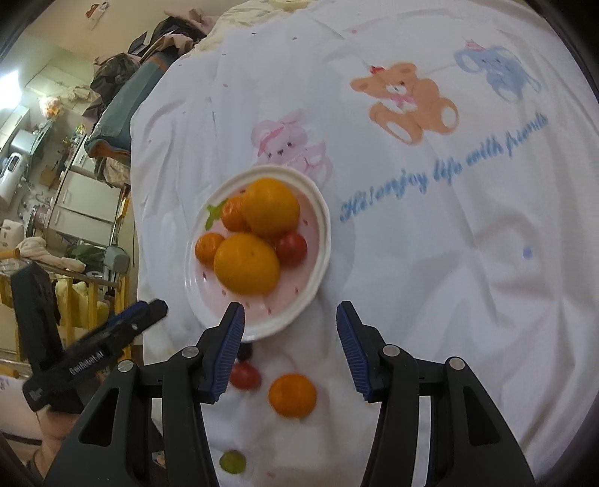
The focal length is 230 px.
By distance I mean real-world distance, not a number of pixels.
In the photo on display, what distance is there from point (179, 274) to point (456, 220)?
337 millimetres

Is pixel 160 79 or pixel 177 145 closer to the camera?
pixel 177 145

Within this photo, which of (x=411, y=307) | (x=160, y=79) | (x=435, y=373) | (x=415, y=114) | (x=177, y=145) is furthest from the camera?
(x=160, y=79)

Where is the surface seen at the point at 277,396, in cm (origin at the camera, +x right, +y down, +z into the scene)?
(-1.2, 13.0, 17.4)

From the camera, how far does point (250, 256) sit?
20.5cm

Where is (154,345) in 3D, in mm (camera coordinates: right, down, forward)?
(-204, 144, 281)

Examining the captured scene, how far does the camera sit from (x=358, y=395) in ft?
0.520

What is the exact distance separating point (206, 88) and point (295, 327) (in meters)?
0.540

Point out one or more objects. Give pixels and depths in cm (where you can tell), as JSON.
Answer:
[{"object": "green grape", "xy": [232, 462]}, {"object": "small mandarin", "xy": [293, 395], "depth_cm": 17.0}, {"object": "white plate", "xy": [318, 209], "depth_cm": 21.4}, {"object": "red tomato", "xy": [292, 248], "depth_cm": 21.4}]

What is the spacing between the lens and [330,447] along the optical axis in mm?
147

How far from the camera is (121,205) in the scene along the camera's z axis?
6.549ft

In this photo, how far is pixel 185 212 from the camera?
0.328 metres

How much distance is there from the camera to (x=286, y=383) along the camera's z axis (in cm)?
18.0

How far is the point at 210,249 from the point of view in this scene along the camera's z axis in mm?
256

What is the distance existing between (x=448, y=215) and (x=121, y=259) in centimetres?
203.9

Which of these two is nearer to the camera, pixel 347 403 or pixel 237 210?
pixel 347 403

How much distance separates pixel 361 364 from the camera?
7.6 cm

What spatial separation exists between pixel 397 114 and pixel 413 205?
11.0 centimetres
